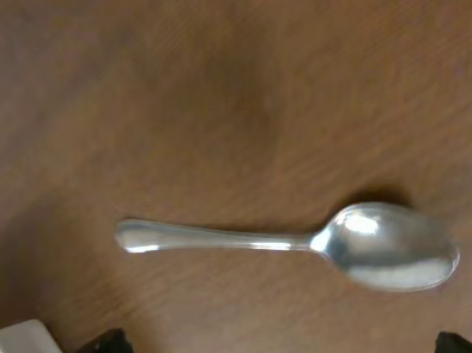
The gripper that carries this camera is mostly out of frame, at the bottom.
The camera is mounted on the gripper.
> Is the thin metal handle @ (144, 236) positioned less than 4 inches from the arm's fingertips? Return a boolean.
false
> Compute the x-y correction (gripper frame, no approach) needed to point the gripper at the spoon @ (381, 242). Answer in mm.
To line the gripper up with the spoon @ (381, 242) in its own frame, it should move 48 millimeters right and 22 millimeters down.
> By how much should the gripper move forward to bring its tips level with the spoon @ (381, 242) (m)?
Estimated 0.092 meters.
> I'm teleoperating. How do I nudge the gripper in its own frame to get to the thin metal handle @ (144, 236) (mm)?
It's 84 millimeters left, 44 millimeters down and 136 millimeters forward.
